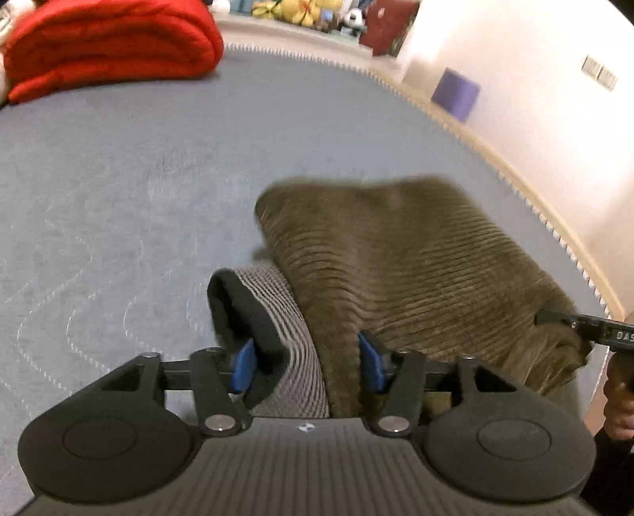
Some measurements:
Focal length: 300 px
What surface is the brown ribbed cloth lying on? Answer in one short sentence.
It is lying on a grey quilted bed.
how much deeper in the frame is the spot at pixel x=491, y=67 than the spot at pixel x=83, y=341
Use m.
0.832 m
Does the camera see the spot at pixel x=447, y=170 at a greater distance than the spot at pixel x=77, y=257? Return a boolean.
true
Find the distance between the spot at pixel x=211, y=404 and the camera. Use m.
0.065 m
Between the grey quilted bed cover near x=138, y=178 and the purple box near x=455, y=93, which is at greater depth?
the purple box
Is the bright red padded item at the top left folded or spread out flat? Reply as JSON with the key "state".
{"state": "folded"}
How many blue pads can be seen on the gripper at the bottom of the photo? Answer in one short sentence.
Two blue pads can be seen on the gripper.
